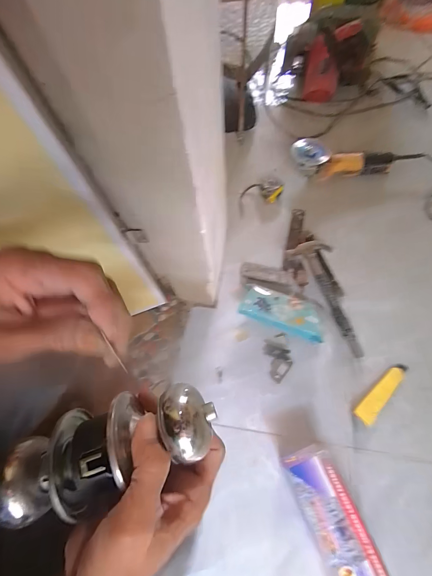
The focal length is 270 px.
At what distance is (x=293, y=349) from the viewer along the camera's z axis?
1.949 ft

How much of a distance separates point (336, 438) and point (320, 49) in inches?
44.11

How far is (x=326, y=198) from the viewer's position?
0.761 m

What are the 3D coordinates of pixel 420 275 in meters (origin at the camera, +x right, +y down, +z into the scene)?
(0.502, -0.031, 0.656)

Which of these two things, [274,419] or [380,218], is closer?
[274,419]

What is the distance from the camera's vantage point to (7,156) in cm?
22.6

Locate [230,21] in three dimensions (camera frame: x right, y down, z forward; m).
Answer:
(0.042, -0.768, 0.769)

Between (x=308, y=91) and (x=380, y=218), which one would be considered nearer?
(x=380, y=218)

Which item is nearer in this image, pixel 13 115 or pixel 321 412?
pixel 13 115

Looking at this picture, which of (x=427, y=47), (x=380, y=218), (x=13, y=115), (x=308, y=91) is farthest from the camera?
(x=427, y=47)

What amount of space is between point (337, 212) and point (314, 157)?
163mm

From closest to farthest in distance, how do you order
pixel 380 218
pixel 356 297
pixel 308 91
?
1. pixel 356 297
2. pixel 380 218
3. pixel 308 91

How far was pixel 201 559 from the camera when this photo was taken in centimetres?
47.2

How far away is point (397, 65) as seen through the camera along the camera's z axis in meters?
1.040

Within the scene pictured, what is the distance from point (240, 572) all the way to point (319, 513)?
0.188 meters

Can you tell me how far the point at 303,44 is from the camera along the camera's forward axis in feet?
2.960

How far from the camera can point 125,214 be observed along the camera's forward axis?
0.390m

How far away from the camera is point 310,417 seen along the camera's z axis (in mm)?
531

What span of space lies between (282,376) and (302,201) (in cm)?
48.9

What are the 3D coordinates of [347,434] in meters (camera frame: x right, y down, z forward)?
(0.253, 0.283, 0.517)

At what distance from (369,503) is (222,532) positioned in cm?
27.4

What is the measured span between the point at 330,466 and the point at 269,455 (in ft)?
0.388

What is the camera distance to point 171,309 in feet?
2.070
